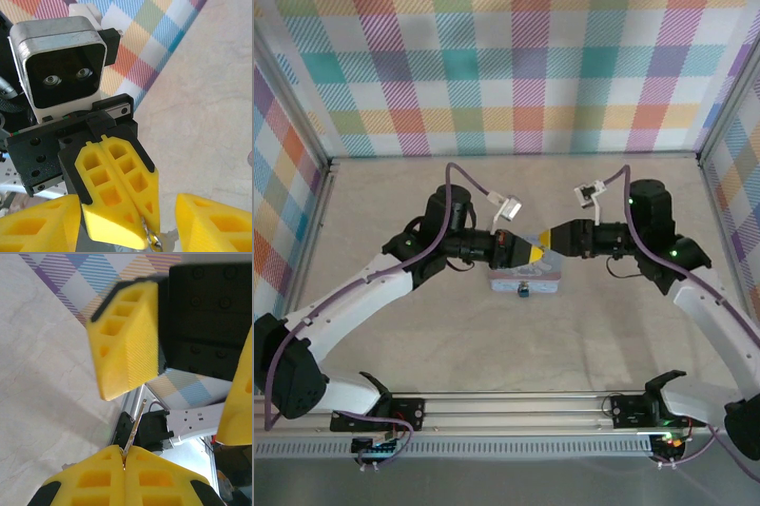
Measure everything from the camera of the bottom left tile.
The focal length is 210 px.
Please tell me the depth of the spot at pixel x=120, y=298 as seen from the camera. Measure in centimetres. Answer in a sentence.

From the lens, the spot at pixel x=120, y=298 is about 10.5cm away.

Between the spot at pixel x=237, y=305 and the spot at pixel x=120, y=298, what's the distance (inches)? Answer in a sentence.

In the real scene, the spot at pixel x=237, y=305 and the spot at pixel x=120, y=298 are separated by 2.4in, point to point.

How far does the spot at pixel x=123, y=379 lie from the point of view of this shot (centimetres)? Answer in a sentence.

The z-distance from the camera to the spot at pixel x=123, y=379 is 9.5cm.

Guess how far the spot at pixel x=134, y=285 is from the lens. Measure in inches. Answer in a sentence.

Along the camera's viewing axis, the spot at pixel x=134, y=285 is 4.3in out.

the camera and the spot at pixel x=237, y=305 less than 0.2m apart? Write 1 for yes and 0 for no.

1

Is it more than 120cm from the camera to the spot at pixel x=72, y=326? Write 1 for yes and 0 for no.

0

